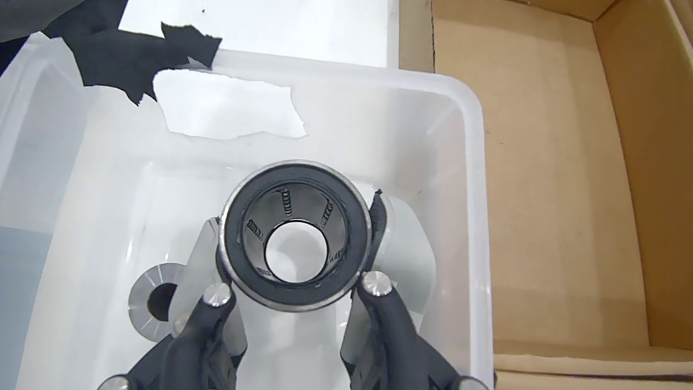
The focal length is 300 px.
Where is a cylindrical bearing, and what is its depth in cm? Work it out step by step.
Location: (297, 292)
Edge pixels: (290, 312), (297, 161)
Apparent span = √((297 − 290)² + (312 − 161)²) = 151 px
Real span ≈ 5.3 cm
Depth = focal length × real span / apparent span = 300 × 5.3 / 151 = 10.5 cm
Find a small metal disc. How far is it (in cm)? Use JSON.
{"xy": [142, 283], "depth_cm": 14.6}
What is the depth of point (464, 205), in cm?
11.9
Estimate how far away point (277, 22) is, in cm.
25.2
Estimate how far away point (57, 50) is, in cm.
12.1
